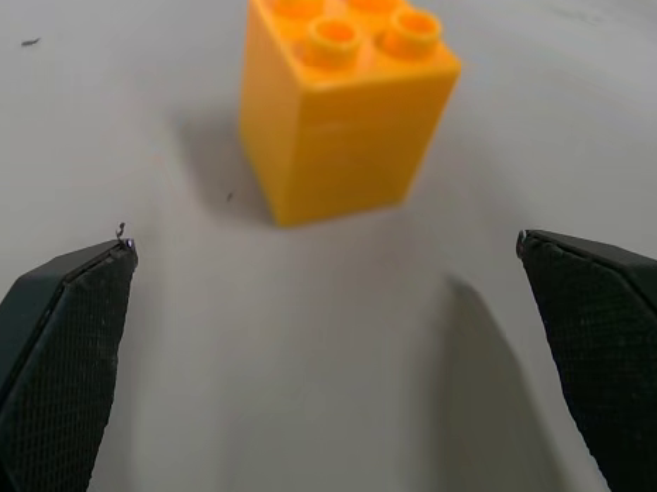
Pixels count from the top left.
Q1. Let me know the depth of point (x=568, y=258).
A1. about 0.088 m

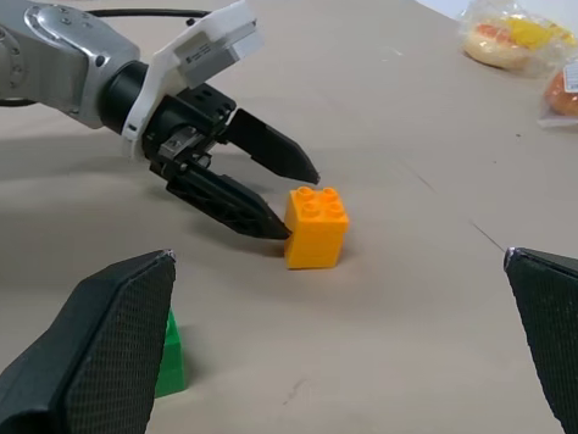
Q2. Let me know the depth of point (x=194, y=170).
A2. about 0.282 m

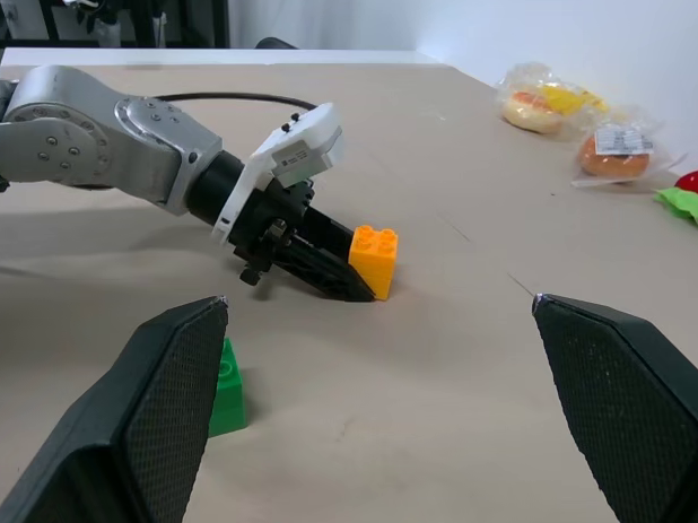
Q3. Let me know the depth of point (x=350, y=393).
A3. about 0.245 m

